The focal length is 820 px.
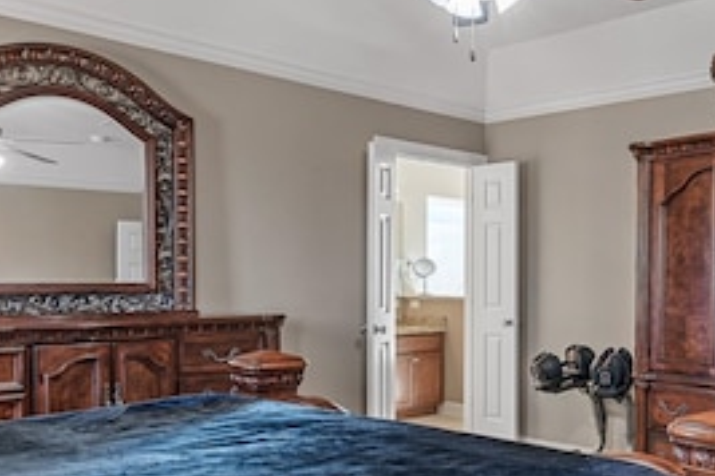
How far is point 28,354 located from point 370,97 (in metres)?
2.55

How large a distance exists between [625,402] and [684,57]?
2.17 meters

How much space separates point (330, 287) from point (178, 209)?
1.00m

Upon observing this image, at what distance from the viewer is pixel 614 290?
5088 millimetres

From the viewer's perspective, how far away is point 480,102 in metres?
5.90

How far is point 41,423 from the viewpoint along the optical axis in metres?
2.36

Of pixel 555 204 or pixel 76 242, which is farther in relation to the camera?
pixel 555 204

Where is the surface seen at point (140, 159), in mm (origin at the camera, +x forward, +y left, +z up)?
(4534, 1035, 388)

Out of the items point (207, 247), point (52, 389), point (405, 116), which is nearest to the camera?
point (52, 389)

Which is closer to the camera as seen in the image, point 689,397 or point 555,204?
point 689,397

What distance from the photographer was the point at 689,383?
3.99 m

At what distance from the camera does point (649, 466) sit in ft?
5.16

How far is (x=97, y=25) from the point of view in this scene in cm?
443

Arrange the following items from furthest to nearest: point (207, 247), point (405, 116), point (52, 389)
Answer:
point (405, 116), point (207, 247), point (52, 389)

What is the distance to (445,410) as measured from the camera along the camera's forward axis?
7.59 meters

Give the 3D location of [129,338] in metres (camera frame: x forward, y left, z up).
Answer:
(3.95, 0.96, -0.45)

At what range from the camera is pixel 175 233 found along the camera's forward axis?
180 inches

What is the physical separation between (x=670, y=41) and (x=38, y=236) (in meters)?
3.54

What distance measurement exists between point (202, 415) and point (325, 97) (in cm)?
311

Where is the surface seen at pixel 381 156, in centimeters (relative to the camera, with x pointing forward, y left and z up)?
(523, -17, 50)

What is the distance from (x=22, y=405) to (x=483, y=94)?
140 inches

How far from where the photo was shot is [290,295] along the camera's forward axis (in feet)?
16.2

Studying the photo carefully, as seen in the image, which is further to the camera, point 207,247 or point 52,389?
point 207,247
